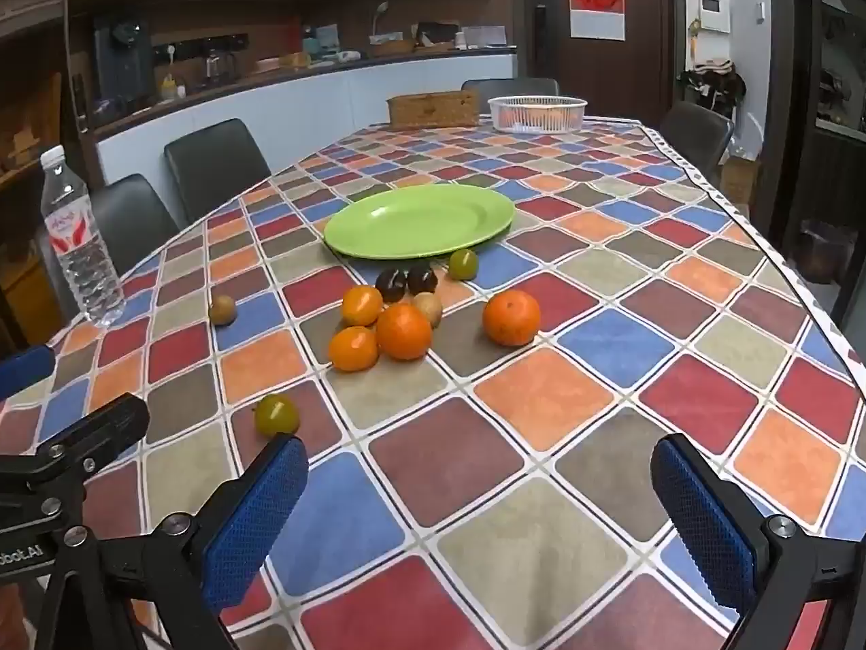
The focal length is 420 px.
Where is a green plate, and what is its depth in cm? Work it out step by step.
Location: (441, 217)
Opposite edges: (324, 233), (514, 210)
Size in the image = √((514 - 324)² + (233 - 210)²) = 191 px
Physical size ≈ 21.8 cm
Depth = focal length × physical size / size in the image = 420 × 21.8 / 191 = 47.9 cm
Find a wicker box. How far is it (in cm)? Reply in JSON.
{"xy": [452, 107], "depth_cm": 106.6}
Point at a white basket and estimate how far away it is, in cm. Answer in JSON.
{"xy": [513, 113], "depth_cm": 94.8}
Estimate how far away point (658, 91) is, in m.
2.156
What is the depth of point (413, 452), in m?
0.226
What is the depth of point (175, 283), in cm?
42.2
